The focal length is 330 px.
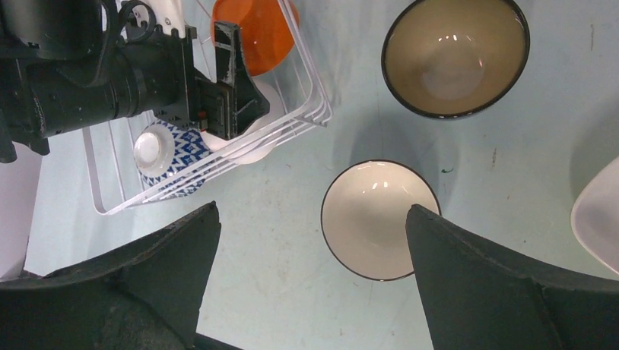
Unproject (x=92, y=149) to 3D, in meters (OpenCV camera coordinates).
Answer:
(-0.286, -0.034, 0.434)

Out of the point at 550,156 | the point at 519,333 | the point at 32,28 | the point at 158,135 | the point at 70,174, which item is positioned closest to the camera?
the point at 519,333

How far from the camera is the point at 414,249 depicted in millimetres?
135

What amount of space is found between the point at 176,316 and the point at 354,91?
34.1cm

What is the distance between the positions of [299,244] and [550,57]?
1.093ft

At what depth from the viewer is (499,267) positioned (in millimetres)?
78

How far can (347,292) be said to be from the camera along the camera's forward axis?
37.5cm

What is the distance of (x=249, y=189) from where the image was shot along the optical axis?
1.454 ft

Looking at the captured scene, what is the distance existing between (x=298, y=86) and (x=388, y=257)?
0.240 m

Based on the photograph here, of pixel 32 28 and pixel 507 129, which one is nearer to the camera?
pixel 32 28

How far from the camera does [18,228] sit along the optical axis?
0.691 metres

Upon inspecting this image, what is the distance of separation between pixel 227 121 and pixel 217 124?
14mm

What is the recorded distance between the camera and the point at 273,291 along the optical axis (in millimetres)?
414

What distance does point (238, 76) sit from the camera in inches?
11.91

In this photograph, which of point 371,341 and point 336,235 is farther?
point 371,341

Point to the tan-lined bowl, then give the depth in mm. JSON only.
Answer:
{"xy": [455, 52], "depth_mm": 333}

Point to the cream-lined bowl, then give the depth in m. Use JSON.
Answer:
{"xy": [378, 220], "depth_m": 0.364}

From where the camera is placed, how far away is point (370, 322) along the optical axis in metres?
0.361

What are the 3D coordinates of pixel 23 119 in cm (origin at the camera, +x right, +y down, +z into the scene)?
(-18.1, -3.5, 20.9)
